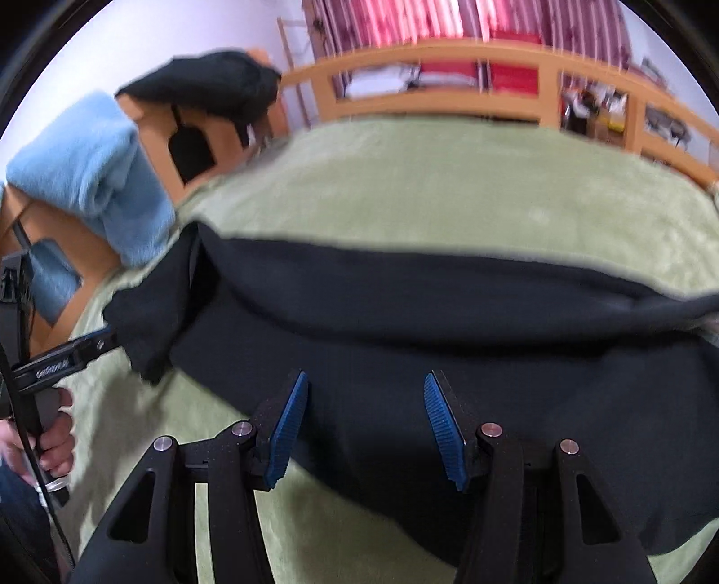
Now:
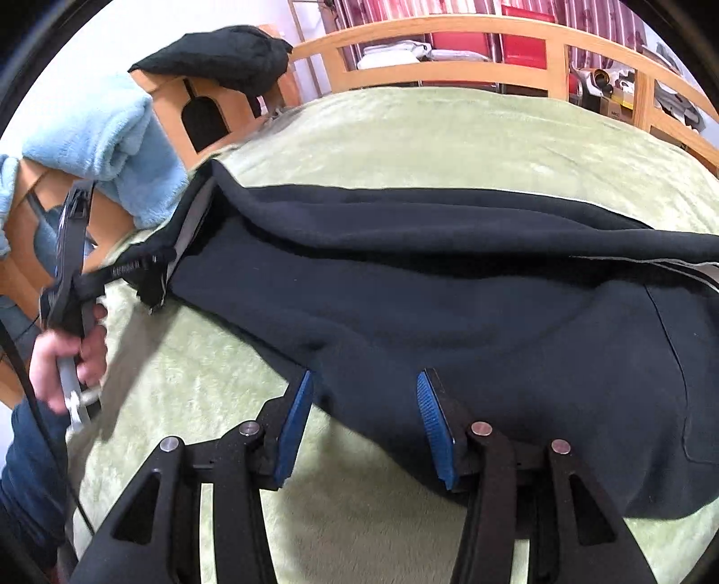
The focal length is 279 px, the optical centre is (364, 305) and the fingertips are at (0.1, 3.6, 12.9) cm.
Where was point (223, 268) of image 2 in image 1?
[219, 337]
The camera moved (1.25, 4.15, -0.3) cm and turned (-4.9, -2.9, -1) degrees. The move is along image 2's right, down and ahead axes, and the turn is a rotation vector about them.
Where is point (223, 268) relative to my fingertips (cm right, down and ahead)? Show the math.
Match in image 1: (219, 337)
Lens distortion: too large to triangulate
Estimated depth ≈ 24.6 cm
Right of the camera ≈ -13.9 cm
Down from the camera ≈ -3.7 cm
Offset = (right, down, depth) − fingertips = (-13.9, -3.7, 24.6) − (0.1, 3.6, 12.9) = (-14.0, -7.3, 11.7) cm
Would the fingertips close on that exact spot? no
